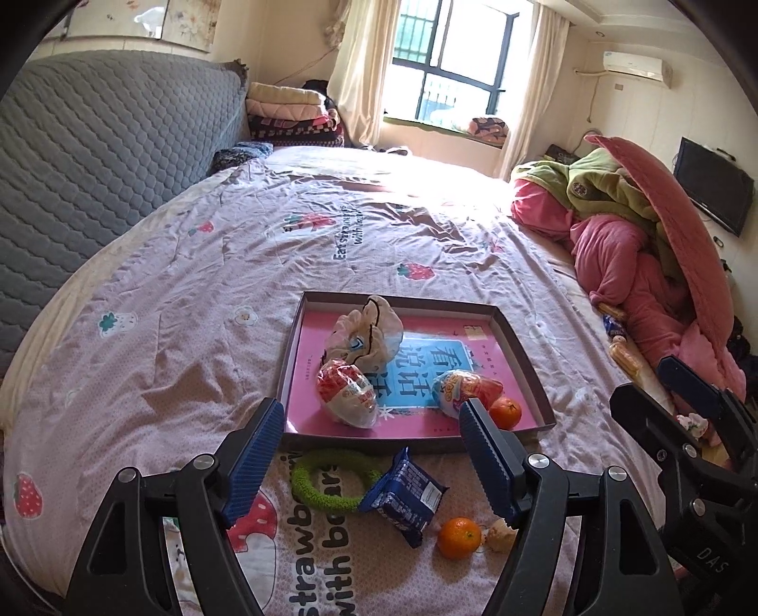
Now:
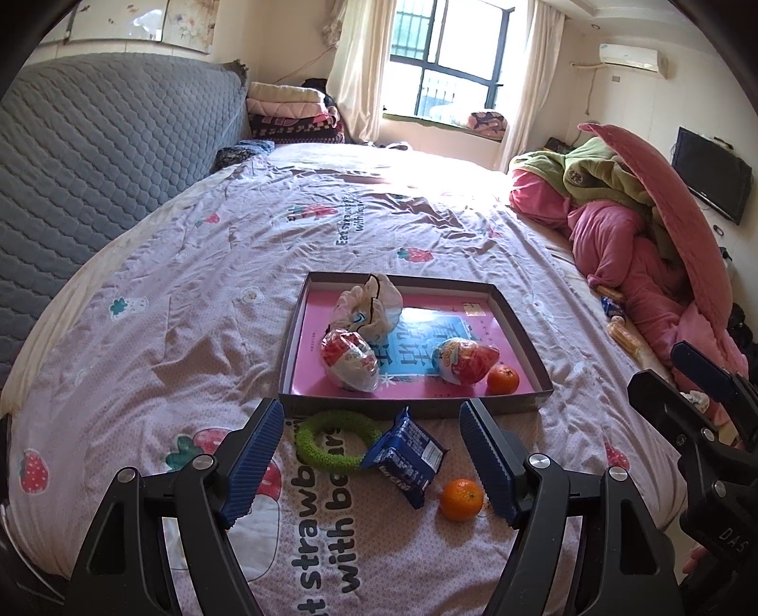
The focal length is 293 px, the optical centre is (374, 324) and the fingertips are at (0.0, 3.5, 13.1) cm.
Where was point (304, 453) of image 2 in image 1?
[300, 494]
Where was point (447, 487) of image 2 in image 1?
[445, 525]
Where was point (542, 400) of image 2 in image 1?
[543, 433]
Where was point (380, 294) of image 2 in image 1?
[379, 321]
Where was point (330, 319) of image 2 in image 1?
[327, 344]
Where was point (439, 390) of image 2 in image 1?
[439, 424]
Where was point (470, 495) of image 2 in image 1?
[468, 535]
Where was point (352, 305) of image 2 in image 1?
[350, 331]
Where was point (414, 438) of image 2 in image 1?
[414, 481]
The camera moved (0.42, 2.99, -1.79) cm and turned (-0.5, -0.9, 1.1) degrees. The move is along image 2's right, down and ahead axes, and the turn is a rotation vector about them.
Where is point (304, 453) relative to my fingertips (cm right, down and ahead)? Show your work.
In image 1: (300, 494)
Lens distortion: too large to triangulate
Depth by eye: about 22.9 cm
Right of the camera: about -6.0 cm
Down from the camera: about 11.0 cm
Offset = (right, down, depth) - fingertips = (-6.0, 11.0, 22.9) - (0.0, 3.5, 13.1) = (-6.0, 7.5, 9.8) cm
Is that point where the fingertips would close? no
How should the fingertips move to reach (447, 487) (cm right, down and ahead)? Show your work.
In image 1: (445, 525)
Lens distortion: too large to triangulate
Depth by eye: about 22.6 cm
Right of the camera: about 6.5 cm
Down from the camera: about 14.4 cm
Offset = (right, down, depth) - fingertips = (6.5, 14.4, 22.6) - (0.0, 3.5, 13.1) = (6.5, 10.9, 9.5) cm
Is that point where the fingertips would close? no
